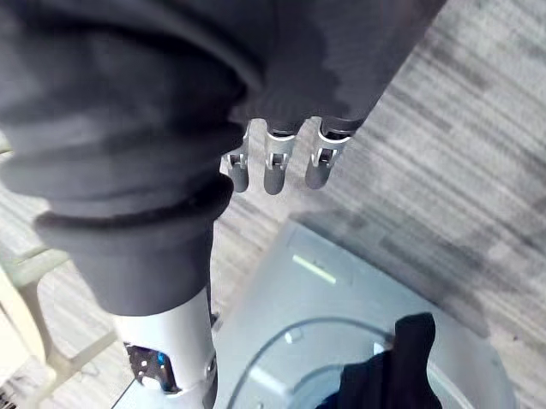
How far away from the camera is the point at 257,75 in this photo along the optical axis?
5.8cm

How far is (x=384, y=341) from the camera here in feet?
1.340

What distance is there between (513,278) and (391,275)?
8.80 inches

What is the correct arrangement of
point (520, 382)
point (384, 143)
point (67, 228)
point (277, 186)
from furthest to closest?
1. point (520, 382)
2. point (384, 143)
3. point (277, 186)
4. point (67, 228)

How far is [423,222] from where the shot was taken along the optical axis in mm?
523

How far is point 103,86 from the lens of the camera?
1.40 inches

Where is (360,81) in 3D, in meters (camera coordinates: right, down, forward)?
(0.026, -0.037, 0.081)

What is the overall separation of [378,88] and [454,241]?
0.555 metres

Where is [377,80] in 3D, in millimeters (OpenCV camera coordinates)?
(32, -38, 83)

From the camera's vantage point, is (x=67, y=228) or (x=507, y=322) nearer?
(x=67, y=228)

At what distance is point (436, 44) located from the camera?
1.291ft

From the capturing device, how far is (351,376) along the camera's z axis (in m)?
0.345

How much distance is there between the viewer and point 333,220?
0.585m

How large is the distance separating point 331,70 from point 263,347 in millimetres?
343

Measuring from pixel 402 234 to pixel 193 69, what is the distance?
1.916 feet

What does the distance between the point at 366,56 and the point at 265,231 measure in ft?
1.988

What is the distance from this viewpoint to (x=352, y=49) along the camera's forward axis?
0.071m

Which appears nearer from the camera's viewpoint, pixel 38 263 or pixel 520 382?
pixel 38 263

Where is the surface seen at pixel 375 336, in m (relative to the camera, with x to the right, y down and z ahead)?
(0.162, 0.211, 0.409)

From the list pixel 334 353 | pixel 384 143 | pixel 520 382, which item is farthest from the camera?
pixel 520 382

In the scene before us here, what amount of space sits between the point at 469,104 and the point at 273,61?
0.481 meters

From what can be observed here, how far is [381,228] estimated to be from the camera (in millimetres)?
557

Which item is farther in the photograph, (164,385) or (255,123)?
(255,123)
